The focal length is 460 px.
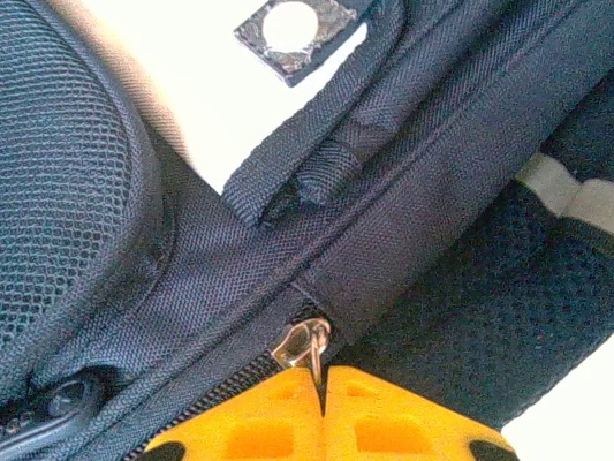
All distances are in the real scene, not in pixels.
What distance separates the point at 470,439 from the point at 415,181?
62 mm

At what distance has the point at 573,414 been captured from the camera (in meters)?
0.140

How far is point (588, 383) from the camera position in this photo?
14.0 centimetres

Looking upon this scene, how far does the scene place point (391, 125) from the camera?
10.6 cm

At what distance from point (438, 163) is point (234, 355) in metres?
0.066

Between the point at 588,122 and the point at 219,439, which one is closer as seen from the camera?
the point at 219,439

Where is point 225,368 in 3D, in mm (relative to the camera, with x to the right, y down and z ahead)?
(-18, 31, 103)

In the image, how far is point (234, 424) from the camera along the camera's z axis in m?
0.070

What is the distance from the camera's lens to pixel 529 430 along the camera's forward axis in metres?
0.144

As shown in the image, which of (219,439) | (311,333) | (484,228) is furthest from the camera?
(484,228)

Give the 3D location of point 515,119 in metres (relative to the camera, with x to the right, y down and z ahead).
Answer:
(0.053, -0.028, 0.113)

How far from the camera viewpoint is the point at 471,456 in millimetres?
59

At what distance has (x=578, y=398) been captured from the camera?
140mm

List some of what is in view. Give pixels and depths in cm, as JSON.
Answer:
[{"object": "bag", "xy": [452, 129], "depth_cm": 11.0}]

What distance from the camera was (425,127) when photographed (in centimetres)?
11.0

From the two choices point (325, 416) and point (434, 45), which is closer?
point (325, 416)

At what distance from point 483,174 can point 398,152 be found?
0.079 ft
